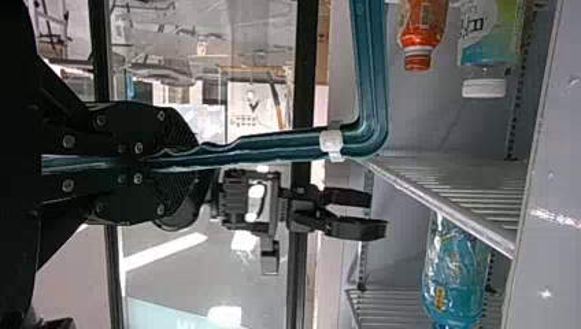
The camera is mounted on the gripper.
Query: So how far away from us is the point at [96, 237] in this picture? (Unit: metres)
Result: Approx. 1.778m
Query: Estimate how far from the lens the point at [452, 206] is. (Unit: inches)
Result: Approx. 9.2in
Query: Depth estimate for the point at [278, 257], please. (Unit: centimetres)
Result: Approx. 51.0cm
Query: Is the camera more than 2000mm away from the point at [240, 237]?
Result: Nope
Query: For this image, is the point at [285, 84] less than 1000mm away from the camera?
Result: Yep
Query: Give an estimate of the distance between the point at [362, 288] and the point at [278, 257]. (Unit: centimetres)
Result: Approx. 22.8cm
